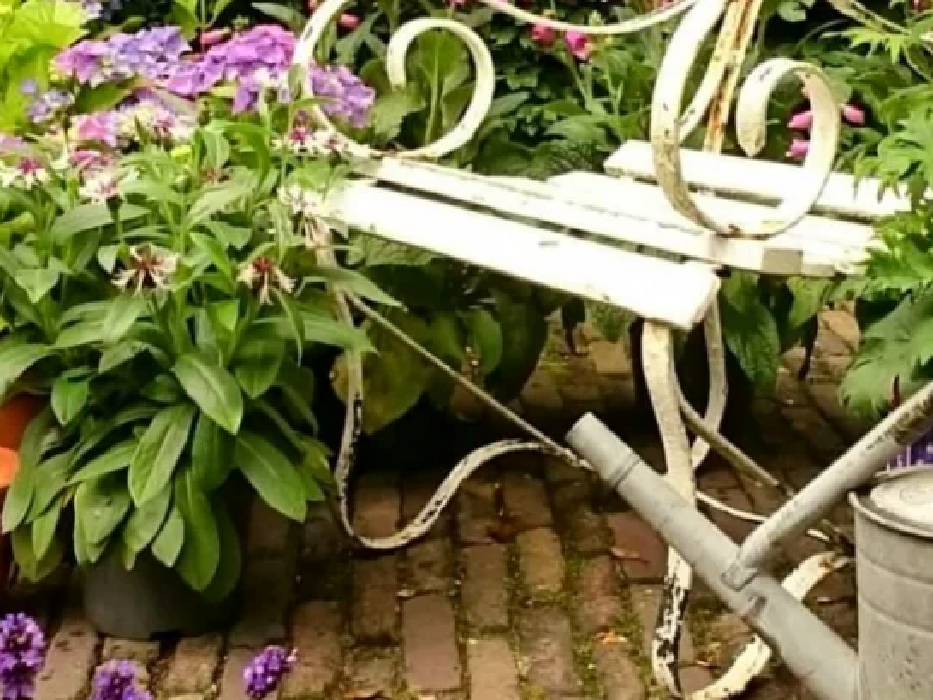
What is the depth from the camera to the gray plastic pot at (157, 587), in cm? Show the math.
Edge pixels: (82, 603), (251, 506)
True size across the view: about 31.2 cm
Size in pixels = sqrt((251 - 82)^2 + (603 - 506)^2) = 195 px
Focal length: about 1910 px
Distance from the camera = focal length * true size / size in pixels = 1910 * 31.2 / 195 = 305.6 cm
